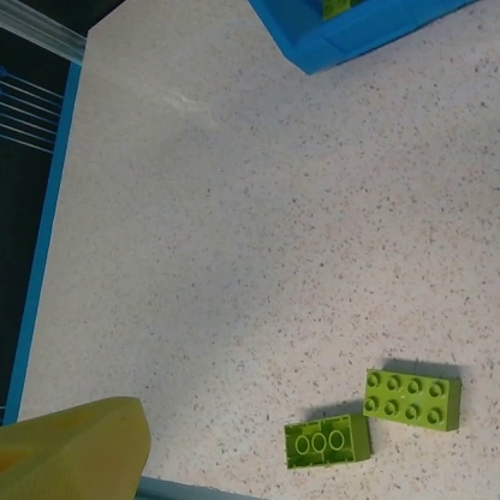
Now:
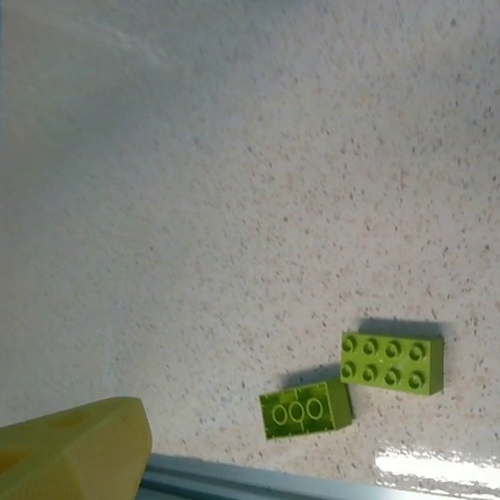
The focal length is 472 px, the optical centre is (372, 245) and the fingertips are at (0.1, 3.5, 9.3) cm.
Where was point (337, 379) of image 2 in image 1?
[359, 413]
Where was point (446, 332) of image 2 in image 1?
[464, 374]
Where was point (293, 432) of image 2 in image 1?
[314, 462]
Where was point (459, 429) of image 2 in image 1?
[472, 468]
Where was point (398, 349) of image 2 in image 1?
[419, 386]
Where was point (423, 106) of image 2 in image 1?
[453, 172]
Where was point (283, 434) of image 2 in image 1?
[303, 464]
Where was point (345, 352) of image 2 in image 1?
[369, 387]
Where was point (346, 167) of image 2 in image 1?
[381, 221]
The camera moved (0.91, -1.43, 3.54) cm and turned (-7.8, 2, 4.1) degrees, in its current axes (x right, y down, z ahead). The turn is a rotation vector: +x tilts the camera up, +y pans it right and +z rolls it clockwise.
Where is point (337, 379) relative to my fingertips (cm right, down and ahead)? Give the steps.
Match in image 1: (359, 413)
Lens distortion: small
Without the rotation = (359, 413) rotated by (7.8, -2, -4.1) degrees = (353, 345)
Parallax in y = 345 − 379 = -34 px
Pixels from centre = 345 − 245 = 100 px
Depth = (focal length × move down − pixels from centre × move ahead) / parallax = (472 × (-1.43) − 100 × 3.54) / (-34) = (-674.96 − 354) / (-34) = -1028.96 / (-34) = 30.3 cm
Right of the camera = (x − centre x) × depth / focal length = (337 − 372) × 30.3 / 472 = -2.2 cm
Down from the camera = (y − centre y) × depth / focal length = (379 − 245) × 30.3 / 472 = 8.6 cm
Offset = (right, down, depth) − fingertips = (-2.2, 8.6, 30.3) − (0.1, 3.5, 9.3) = (-2.3, 5.1, 21.0) cm
If I closed now, would that point be between the fingertips? no
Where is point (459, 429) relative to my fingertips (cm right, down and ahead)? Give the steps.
Match in image 1: (472, 468)
Lens distortion: small
Without the rotation = (472, 468) rotated by (7.8, -2, -4.1) degrees = (463, 386)
Parallax in y = 386 − 429 = -43 px
Pixels from centre = 386 − 245 = 141 px
Depth = (focal length × move down − pixels from centre × move ahead) / parallax = (472 × (-1.43) − 141 × 3.54) / (-43) = (-674.96 − 499.14) / (-43) = -1174.1 / (-43) = 27.3 cm
Right of the camera = (x − centre x) × depth / focal length = (459 − 372) × 27.3 / 472 = 5.0 cm
Down from the camera = (y − centre y) × depth / focal length = (429 − 245) × 27.3 / 472 = 10.6 cm
Offset = (right, down, depth) − fingertips = (5.0, 10.6, 27.3) − (0.1, 3.5, 9.3) = (4.9, 7.1, 18.0) cm
If I closed now, would that point be between the fingertips? no
